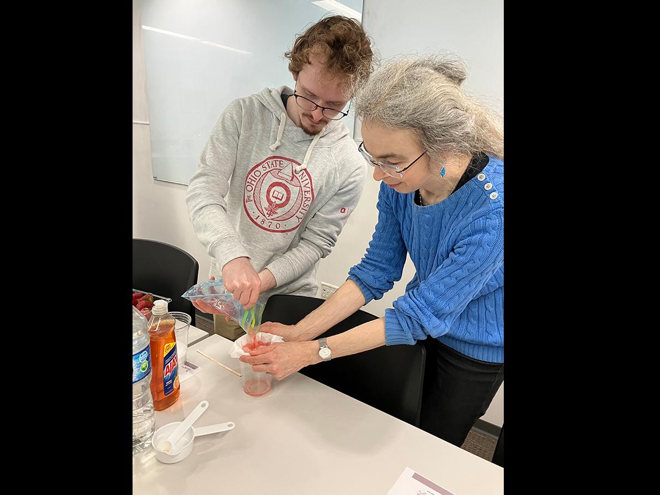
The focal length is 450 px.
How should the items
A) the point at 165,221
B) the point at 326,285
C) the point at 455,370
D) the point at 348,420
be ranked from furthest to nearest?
the point at 165,221, the point at 326,285, the point at 455,370, the point at 348,420

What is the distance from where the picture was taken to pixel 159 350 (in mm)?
910

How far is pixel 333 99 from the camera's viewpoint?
121cm

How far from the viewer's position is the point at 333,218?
144cm

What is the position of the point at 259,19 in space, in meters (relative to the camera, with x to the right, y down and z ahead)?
(-0.40, -1.27, 2.48)

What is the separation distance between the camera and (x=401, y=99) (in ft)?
3.04

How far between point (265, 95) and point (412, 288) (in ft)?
2.49

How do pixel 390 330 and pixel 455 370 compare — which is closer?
pixel 390 330

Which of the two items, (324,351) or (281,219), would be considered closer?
(324,351)

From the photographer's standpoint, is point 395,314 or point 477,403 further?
point 477,403

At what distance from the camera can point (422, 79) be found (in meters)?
0.95

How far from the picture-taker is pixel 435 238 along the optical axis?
1.10m

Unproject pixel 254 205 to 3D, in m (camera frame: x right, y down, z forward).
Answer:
(-0.25, -0.13, 1.44)

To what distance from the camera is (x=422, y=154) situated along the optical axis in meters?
0.96

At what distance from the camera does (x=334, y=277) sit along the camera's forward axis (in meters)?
2.52

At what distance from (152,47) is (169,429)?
297 centimetres

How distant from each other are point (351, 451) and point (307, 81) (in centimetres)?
90

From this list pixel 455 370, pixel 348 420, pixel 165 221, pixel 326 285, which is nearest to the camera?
pixel 348 420

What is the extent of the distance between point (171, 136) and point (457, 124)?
2658mm

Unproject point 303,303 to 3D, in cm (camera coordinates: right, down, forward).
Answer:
(-8, 17, 137)

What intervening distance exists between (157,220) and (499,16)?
107 inches

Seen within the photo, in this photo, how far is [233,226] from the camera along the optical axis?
1417mm

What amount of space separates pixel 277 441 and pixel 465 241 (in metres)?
0.57
